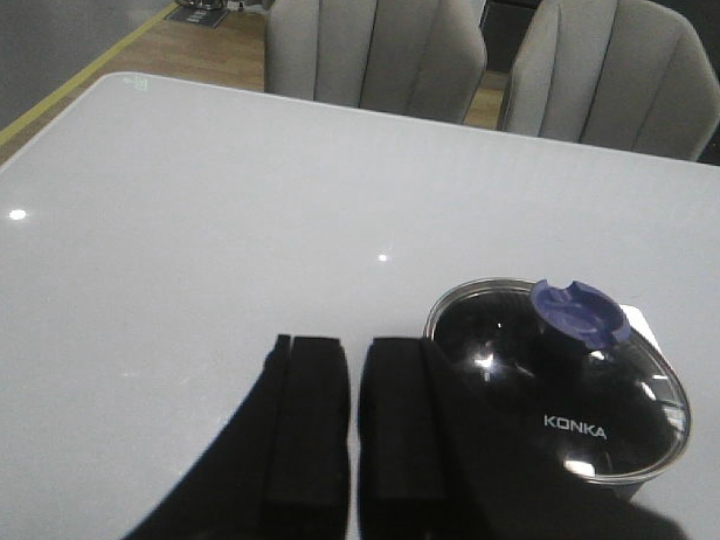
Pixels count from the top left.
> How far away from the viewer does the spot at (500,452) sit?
8.2 centimeters
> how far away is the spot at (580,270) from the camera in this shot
64.6 centimeters
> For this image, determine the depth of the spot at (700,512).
42.3 centimeters
